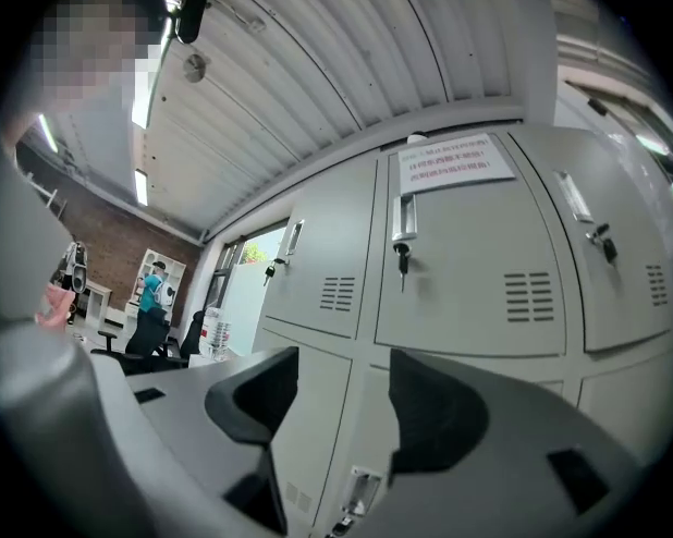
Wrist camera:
<question>Tell me if the spot at (256, 175) is beyond 0.8 m from the camera. (yes/no)</question>
<answer>Yes</answer>
<question>Give me the direct distance from the spot at (290, 197) to the spot at (256, 175). Use meters. Round it.</question>
<answer>0.65</answer>
<question>how about the spot at (290, 197), is it farther than 3 m from the camera
(yes/no)</question>
<answer>No</answer>
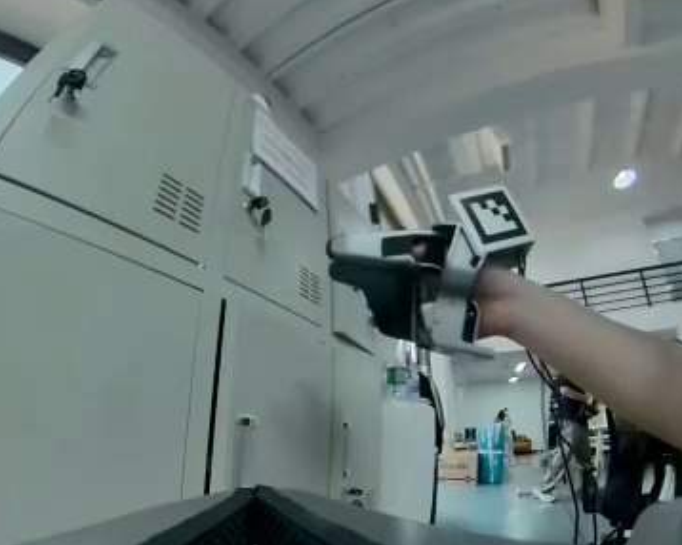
<question>Tell me if the spot at (239, 124) is beyond 0.2 m from the camera. (yes/no)</question>
<answer>Yes</answer>
<question>Give me the direct distance from the spot at (6, 435) to the spot at (151, 349). Use meters. Round it.</question>
<answer>0.15</answer>
<question>how about the spot at (258, 279), is it farther than 0.7 m from the camera
(yes/no)</question>
<answer>No</answer>
